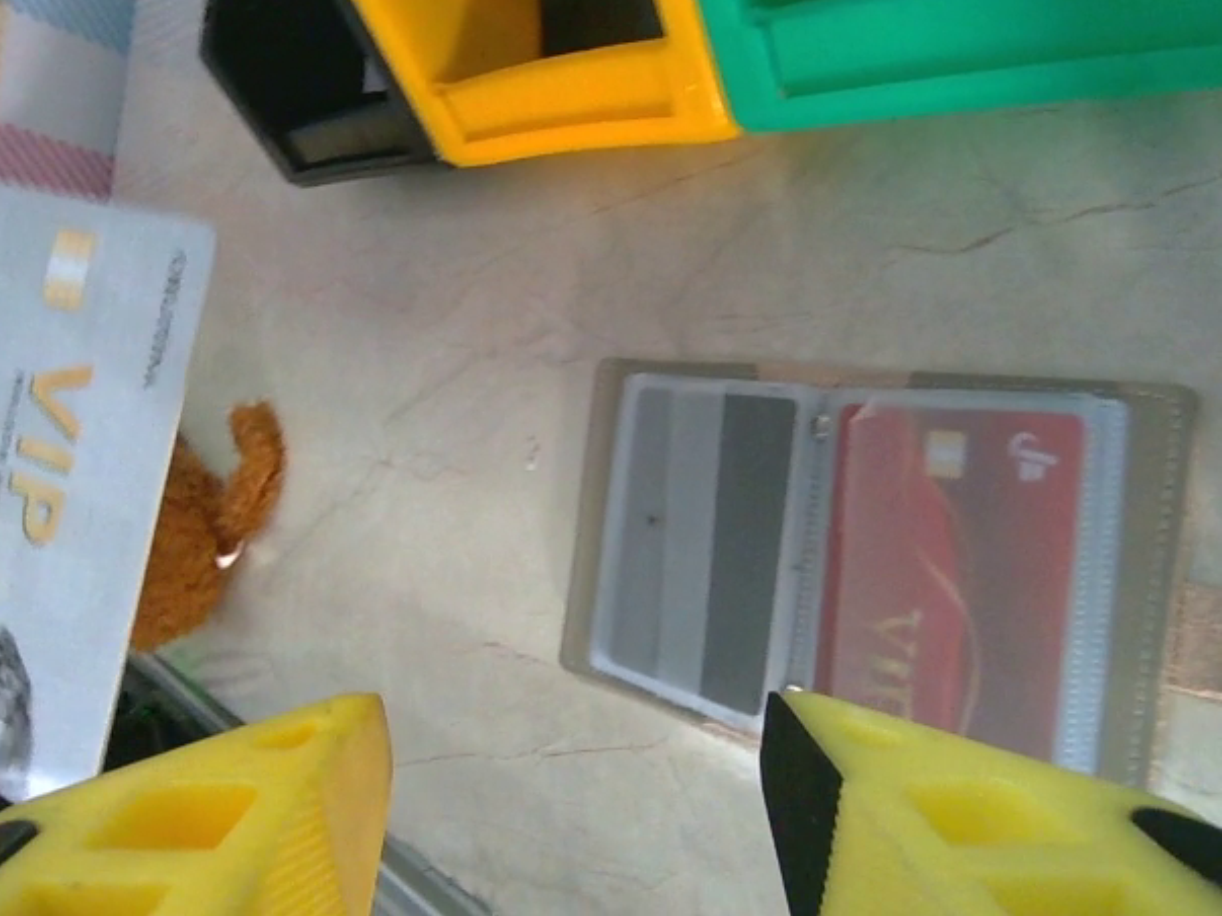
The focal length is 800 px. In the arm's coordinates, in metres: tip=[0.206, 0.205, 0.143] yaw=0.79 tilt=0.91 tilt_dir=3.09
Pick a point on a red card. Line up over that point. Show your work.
Red card: pixel (951, 574)
Spot straight below the gripper: (926, 648)
Error right in the image ~ 0.007 m
Error up in the image ~ 0.017 m
Image right, in the arm's axes = (cos(yaw), sin(yaw)) = (cos(0.79), sin(0.79)) = (0.704, 0.710)
Image up, in the arm's axes = (-sin(yaw), cos(yaw)) = (-0.710, 0.704)
Move = error right * image right + error up * image up = 0.007 * (0.704, 0.710) + 0.017 * (-0.710, 0.704) = (-0.007, 0.017) m
Target = tip + move = (0.206, 0.205) + (-0.007, 0.017) = (0.199, 0.222) m
Distance to move = sqrt((-0.007)**2 + 0.017**2) = 0.018 m
Already lined up (within 0.02 m)? 0.018 < 0.02, so yes
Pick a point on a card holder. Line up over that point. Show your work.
Card holder: pixel (1162, 554)
Spot straight below the gripper: (926, 648)
Error right in the image ~ 0.047 m
Error up in the image ~ 0.020 m
Image right, in the arm's axes = (cos(yaw), sin(yaw)) = (cos(0.79), sin(0.79)) = (0.704, 0.710)
Image up, in the arm's axes = (-sin(yaw), cos(yaw)) = (-0.710, 0.704)
Move = error right * image right + error up * image up = 0.047 * (0.704, 0.710) + 0.020 * (-0.710, 0.704) = (0.019, 0.047) m
Target = tip + move = (0.206, 0.205) + (0.019, 0.047) = (0.225, 0.252) m
Distance to move = sqrt(0.019**2 + 0.047**2) = 0.051 m
Already lined up (within 0.02 m)? 0.051 >= 0.02, so no
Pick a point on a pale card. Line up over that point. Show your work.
Pale card: pixel (47, 452)
Spot straight below the gripper: (926, 648)
Error right in the image ~ -0.065 m
Error up in the image ~ 0.036 m
Image right, in the arm's axes = (cos(yaw), sin(yaw)) = (cos(0.79), sin(0.79)) = (0.704, 0.710)
Image up, in the arm's axes = (-sin(yaw), cos(yaw)) = (-0.710, 0.704)
Move = error right * image right + error up * image up = -0.065 * (0.704, 0.710) + 0.036 * (-0.710, 0.704) = (-0.071, -0.021) m
Target = tip + move = (0.206, 0.205) + (-0.071, -0.021) = (0.135, 0.184) m
Distance to move = sqrt((-0.071)**2 + (-0.021)**2) = 0.074 m
Already lined up (within 0.02 m)? 0.074 >= 0.02, so no
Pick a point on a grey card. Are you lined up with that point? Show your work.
Grey card: pixel (706, 533)
Spot straight below the gripper: (926, 648)
Error right in the image ~ -0.057 m
Error up in the image ~ 0.029 m
Image right, in the arm's axes = (cos(yaw), sin(yaw)) = (cos(0.79), sin(0.79)) = (0.704, 0.710)
Image up, in the arm's axes = (-sin(yaw), cos(yaw)) = (-0.710, 0.704)
Move = error right * image right + error up * image up = -0.057 * (0.704, 0.710) + 0.029 * (-0.710, 0.704) = (-0.061, -0.020) m
Target = tip + move = (0.206, 0.205) + (-0.061, -0.020) = (0.145, 0.185) m
Distance to move = sqrt((-0.061)**2 + (-0.020)**2) = 0.064 m
Lined up (within 0.02 m)? 0.064 >= 0.02, so no
